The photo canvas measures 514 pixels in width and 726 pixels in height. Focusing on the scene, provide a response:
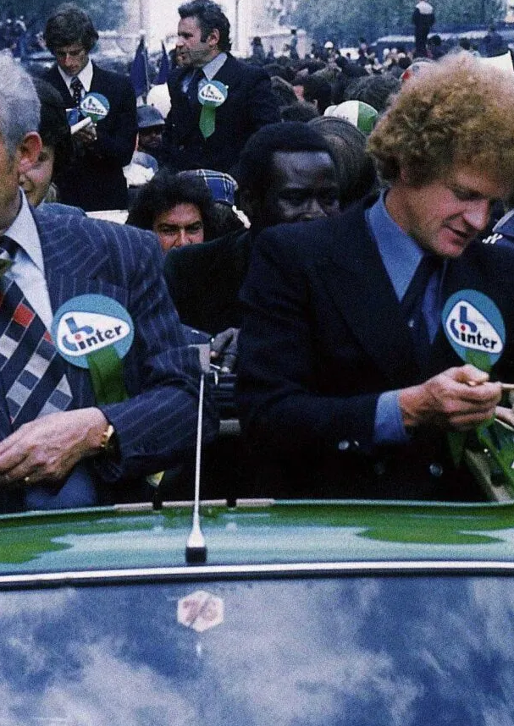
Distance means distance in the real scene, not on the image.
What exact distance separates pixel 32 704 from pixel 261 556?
1.32ft

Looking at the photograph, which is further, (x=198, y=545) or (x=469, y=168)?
(x=469, y=168)

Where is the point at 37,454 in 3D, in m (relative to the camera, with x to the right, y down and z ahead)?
(-0.40, 0.17, 4.49)

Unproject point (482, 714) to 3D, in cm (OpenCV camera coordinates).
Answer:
(31, 49, 344)

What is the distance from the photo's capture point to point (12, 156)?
5.02 m

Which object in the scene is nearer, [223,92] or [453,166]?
[453,166]

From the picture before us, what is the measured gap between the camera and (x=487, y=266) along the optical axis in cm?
496

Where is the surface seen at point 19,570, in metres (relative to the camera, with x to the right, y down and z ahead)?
(-0.34, 0.30, 3.57)

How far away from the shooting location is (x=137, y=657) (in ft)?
11.4

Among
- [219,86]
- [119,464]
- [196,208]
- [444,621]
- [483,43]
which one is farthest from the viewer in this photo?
[483,43]

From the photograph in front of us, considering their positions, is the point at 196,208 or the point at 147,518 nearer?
the point at 147,518

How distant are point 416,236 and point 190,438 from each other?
1.98 ft

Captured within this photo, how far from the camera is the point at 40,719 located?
3.42m

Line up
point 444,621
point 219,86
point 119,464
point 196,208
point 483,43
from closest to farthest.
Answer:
point 444,621 < point 119,464 < point 196,208 < point 219,86 < point 483,43

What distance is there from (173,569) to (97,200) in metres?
9.00

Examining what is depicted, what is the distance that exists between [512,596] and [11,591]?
72 centimetres

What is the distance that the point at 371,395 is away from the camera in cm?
459

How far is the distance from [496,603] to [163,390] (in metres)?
1.43

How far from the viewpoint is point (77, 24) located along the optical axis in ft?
39.4

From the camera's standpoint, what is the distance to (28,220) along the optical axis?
5.11 metres

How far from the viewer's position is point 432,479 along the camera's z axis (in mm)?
4767

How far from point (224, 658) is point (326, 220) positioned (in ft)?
5.29

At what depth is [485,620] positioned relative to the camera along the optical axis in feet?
11.6
